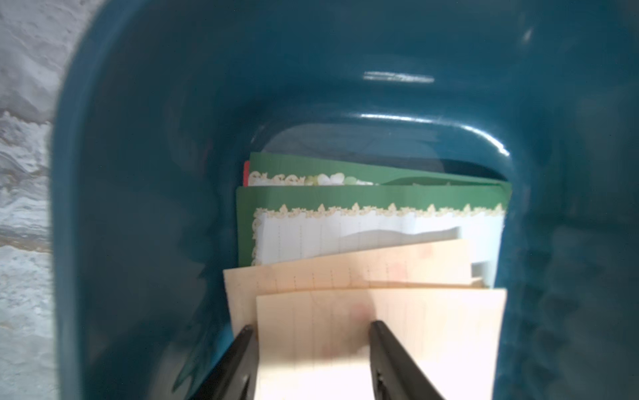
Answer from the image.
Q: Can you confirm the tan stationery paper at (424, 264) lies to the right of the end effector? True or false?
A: true
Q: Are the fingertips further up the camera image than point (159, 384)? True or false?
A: true
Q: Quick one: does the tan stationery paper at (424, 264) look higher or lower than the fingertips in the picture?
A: higher
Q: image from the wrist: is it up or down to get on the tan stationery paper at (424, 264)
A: up
